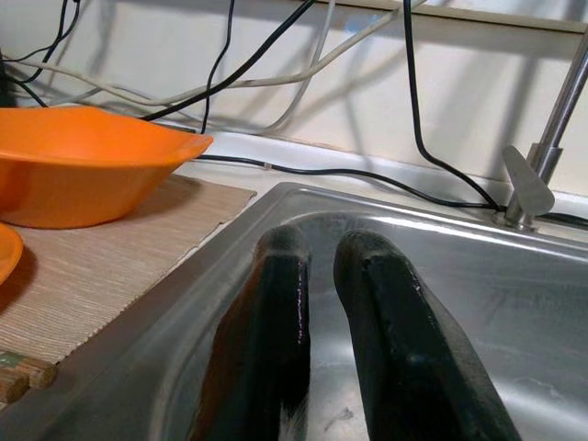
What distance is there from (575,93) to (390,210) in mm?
196

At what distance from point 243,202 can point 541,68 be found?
34.4 cm

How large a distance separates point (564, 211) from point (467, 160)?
0.120 meters

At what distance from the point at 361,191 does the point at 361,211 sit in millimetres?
65

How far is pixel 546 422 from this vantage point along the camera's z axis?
368 mm

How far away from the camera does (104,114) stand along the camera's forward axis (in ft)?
1.095

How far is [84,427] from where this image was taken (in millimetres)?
108

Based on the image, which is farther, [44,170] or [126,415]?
[44,170]

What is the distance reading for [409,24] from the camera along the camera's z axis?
32.5 cm

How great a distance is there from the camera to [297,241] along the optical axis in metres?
0.090

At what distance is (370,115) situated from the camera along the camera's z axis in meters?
0.442

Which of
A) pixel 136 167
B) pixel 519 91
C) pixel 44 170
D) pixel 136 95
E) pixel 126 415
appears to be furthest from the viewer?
pixel 136 95

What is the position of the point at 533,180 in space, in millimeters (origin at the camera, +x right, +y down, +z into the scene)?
(222, -34, 339)

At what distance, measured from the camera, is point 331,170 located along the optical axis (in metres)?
0.453

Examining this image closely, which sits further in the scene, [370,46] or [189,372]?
[370,46]

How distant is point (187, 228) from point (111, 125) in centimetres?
14.4

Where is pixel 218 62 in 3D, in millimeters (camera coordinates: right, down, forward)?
(-92, -191, 454)

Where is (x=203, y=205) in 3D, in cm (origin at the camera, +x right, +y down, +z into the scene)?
(-7.6, -1.0, 31.2)

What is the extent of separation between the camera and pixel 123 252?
21.2 cm

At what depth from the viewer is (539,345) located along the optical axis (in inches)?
14.46

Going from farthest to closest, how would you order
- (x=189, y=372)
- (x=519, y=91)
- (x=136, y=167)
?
(x=519, y=91) > (x=136, y=167) > (x=189, y=372)

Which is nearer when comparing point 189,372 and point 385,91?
point 189,372

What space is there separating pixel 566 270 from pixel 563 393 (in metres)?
0.133
